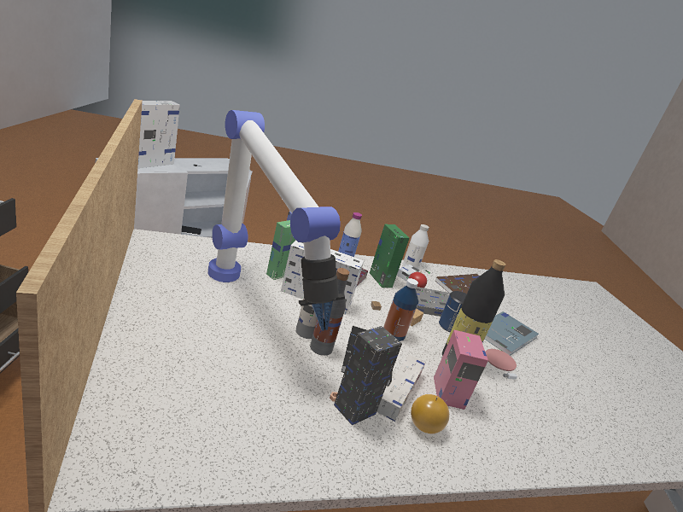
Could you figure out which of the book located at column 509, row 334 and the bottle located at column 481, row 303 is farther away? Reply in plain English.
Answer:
Depth comparison of the book located at column 509, row 334 and the bottle located at column 481, row 303: the farther is the book.
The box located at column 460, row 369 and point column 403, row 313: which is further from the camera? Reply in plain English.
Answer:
From the camera's viewpoint, the farther of the box located at column 460, row 369 and point column 403, row 313 is point column 403, row 313.
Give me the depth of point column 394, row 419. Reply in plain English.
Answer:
Looking through the camera, point column 394, row 419 is about 1.08m away.
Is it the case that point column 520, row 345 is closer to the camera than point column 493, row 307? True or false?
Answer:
false
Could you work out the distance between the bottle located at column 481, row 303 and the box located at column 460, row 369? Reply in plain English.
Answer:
Going straight from the bottle located at column 481, row 303 to the box located at column 460, row 369 covers 0.19m.
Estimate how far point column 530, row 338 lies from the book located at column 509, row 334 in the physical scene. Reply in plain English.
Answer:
distance from the book located at column 509, row 334 to point column 530, row 338 is roughly 0.07m
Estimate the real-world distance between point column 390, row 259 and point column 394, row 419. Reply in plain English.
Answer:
distance from point column 390, row 259 to point column 394, row 419 is roughly 0.60m
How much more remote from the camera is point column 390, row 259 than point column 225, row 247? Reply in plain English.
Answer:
Behind point column 225, row 247, at a greater camera distance, sits point column 390, row 259, by 0.21m.
